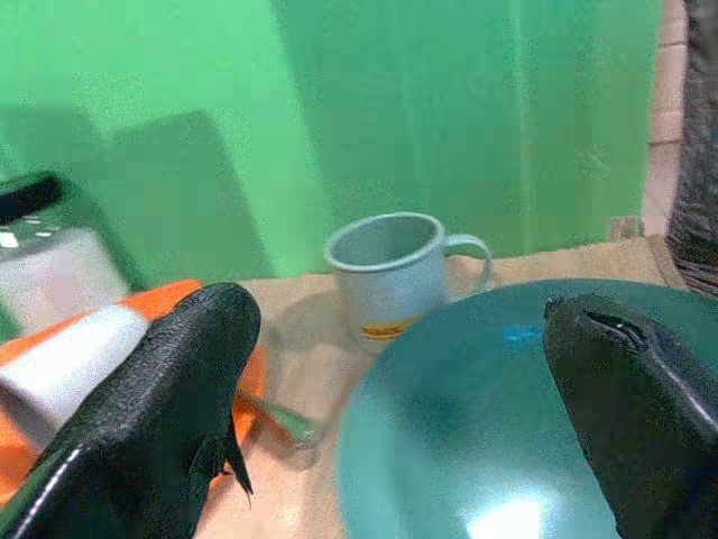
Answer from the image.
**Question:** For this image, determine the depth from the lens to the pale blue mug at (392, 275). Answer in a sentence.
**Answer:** The camera sees the pale blue mug at (392, 275) at a depth of 299 millimeters.

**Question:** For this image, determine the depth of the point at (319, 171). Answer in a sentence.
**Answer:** The camera sees the point at (319, 171) at a depth of 397 millimeters.

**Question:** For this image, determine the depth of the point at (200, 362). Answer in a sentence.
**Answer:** The camera sees the point at (200, 362) at a depth of 73 millimeters.

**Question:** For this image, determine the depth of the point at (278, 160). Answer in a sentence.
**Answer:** The camera sees the point at (278, 160) at a depth of 402 millimeters.

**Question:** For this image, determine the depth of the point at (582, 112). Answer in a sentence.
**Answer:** The camera sees the point at (582, 112) at a depth of 333 millimeters.

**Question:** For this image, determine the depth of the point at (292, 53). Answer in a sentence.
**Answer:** The camera sees the point at (292, 53) at a depth of 355 millimeters.

